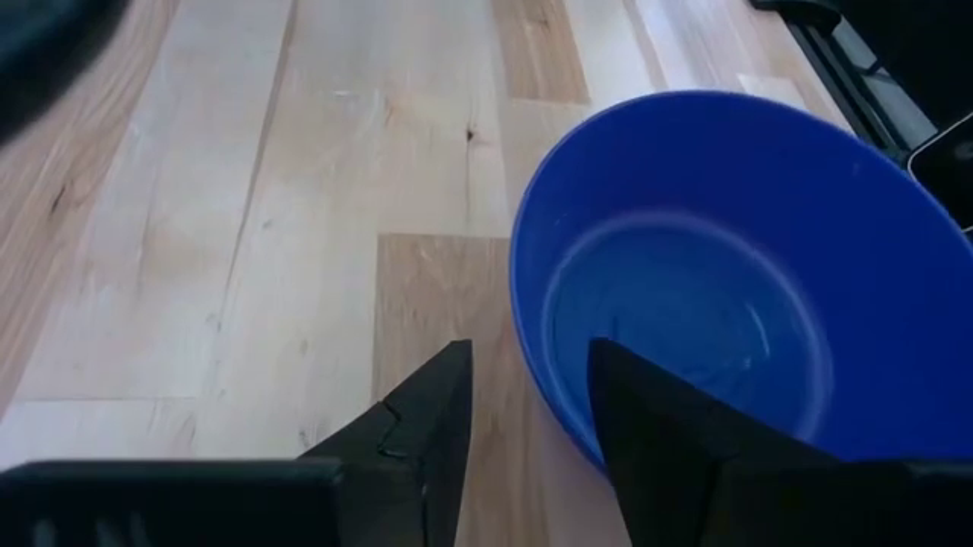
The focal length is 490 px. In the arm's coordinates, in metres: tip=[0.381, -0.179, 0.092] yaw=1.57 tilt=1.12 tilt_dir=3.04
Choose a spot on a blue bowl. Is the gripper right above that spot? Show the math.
Blue bowl: pixel (732, 243)
Where the gripper would land: (495, 447)
Error right in the picture ≈ 0.080 m
Error up in the picture ≈ 0.068 m
Picture right, in the arm's axes = (cos(yaw), sin(yaw)) = (cos(1.57), sin(1.57)) = (0.001, 1.000)
Picture up, in the arm's axes = (-sin(yaw), cos(yaw)) = (-1.000, 0.001)
Move = error right × picture right + error up × picture up = 0.080 × (0.001, 1.000) + 0.068 × (-1.000, 0.001) = (-0.068, 0.080) m
New position = tip + move = (0.381, -0.179) + (-0.068, 0.080) = (0.313, -0.099) m
Distance to move = √((-0.068)² + 0.080²) = 0.105 m
Lined up (within 0.02 m)? 0.105 ≥ 0.02, so no
